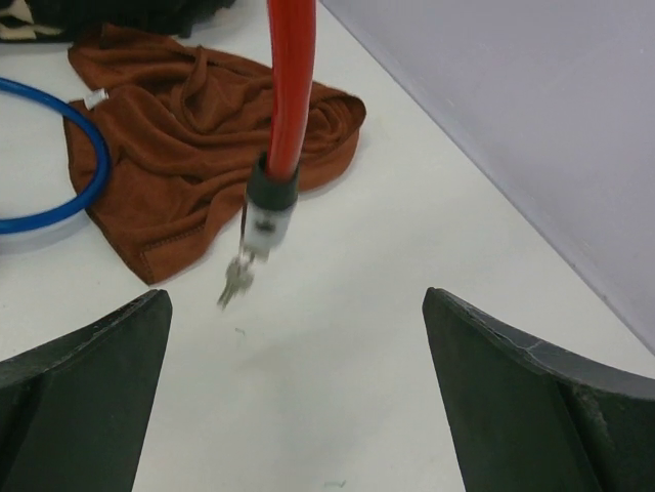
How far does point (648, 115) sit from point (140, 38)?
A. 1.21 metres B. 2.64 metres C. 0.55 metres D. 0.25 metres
C. 0.55 metres
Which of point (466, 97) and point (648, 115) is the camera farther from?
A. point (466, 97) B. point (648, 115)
A. point (466, 97)
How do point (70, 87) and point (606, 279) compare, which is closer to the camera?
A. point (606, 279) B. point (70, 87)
B. point (70, 87)
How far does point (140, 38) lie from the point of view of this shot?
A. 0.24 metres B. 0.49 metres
B. 0.49 metres
